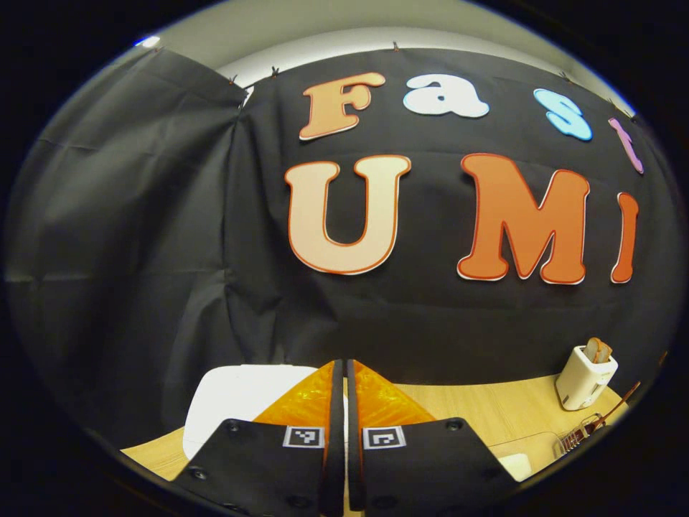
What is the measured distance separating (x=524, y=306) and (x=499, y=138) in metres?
0.466

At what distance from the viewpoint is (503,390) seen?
0.427 metres

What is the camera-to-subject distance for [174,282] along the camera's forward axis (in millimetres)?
541

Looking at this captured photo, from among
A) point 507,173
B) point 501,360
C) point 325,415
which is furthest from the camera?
point 501,360

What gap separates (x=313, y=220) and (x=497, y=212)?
1.442 ft

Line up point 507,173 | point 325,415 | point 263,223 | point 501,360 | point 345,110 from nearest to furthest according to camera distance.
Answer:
point 325,415 → point 507,173 → point 501,360 → point 345,110 → point 263,223

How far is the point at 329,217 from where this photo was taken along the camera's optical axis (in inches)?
21.86

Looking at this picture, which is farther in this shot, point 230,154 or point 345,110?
point 230,154

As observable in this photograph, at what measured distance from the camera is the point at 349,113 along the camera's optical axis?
0.549 metres

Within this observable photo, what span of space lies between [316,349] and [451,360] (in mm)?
368

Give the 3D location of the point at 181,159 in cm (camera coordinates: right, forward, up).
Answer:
(-53.6, 54.7, 37.5)

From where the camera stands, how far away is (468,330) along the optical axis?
461 mm

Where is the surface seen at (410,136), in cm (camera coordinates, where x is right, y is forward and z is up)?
(16.1, 46.8, 33.5)

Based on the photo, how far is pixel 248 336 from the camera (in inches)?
26.54

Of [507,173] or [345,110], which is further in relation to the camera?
[345,110]

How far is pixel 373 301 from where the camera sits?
519 mm

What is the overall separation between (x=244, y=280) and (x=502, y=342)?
79.0 centimetres

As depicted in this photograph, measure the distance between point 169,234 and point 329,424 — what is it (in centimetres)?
71.0

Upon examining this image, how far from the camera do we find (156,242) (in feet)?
1.632

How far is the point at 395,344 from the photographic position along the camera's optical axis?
523 mm

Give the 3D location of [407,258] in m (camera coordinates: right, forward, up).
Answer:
(0.136, 0.484, 0.001)

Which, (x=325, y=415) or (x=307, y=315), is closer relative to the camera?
(x=325, y=415)

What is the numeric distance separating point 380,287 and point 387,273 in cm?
3.9
